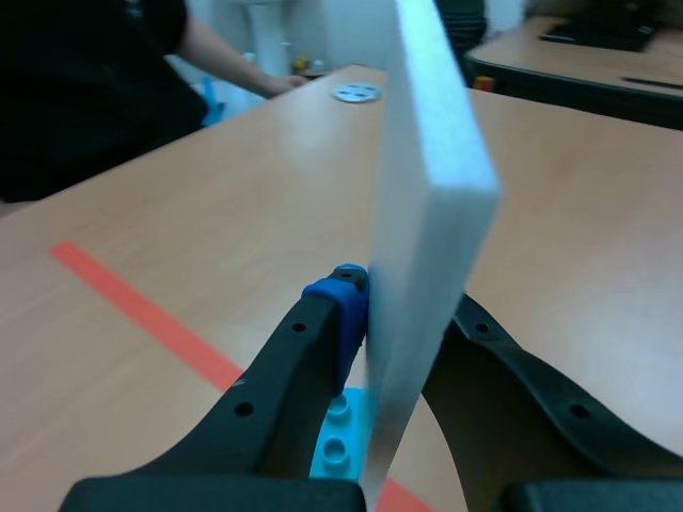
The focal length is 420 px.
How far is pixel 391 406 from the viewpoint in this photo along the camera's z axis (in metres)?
0.08

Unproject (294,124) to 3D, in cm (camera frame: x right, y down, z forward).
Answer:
(-6.8, -18.4, 55.1)

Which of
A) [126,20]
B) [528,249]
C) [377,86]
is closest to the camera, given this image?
[528,249]

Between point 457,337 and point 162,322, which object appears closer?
point 457,337

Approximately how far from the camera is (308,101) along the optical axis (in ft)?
2.00

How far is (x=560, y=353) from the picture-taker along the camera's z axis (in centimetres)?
27.8

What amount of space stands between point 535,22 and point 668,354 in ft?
3.10

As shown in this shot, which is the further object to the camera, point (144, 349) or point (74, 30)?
point (74, 30)

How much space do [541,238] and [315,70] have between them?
8.173 feet

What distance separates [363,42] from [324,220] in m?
2.26

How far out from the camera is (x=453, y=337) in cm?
9.0

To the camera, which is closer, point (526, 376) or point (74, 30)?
point (526, 376)

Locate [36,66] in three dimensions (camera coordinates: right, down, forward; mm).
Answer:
(-379, -243, 510)

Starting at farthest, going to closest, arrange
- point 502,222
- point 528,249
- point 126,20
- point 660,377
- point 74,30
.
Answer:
1. point 126,20
2. point 74,30
3. point 502,222
4. point 528,249
5. point 660,377

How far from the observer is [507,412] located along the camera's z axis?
0.239ft

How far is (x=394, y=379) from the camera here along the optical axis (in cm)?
7.4

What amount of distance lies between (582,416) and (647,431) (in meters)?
0.23

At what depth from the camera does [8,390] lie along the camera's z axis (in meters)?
0.27

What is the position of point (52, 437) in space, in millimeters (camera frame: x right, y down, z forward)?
(-174, 104, 247)

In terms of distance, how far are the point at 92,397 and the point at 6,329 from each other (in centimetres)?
10.9

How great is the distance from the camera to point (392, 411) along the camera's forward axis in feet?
0.28

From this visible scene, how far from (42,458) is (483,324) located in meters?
0.27

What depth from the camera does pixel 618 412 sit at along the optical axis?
0.25 metres
